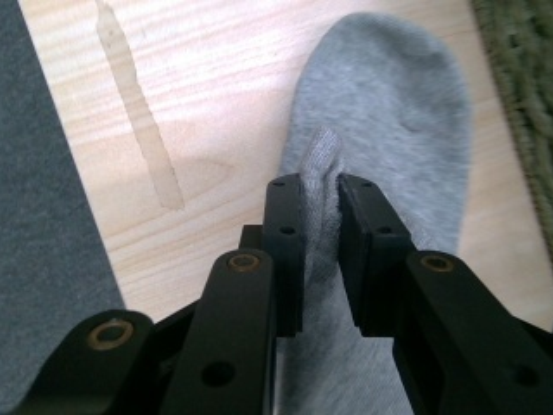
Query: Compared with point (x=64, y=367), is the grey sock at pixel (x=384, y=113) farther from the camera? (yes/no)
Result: Yes
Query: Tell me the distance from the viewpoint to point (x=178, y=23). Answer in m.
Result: 0.151 meters
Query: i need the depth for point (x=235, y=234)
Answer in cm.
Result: 15.3 centimeters
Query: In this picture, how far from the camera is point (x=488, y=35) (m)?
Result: 0.142 meters
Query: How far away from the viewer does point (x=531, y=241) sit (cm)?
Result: 14.9 centimeters
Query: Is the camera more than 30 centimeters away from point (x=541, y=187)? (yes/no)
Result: No
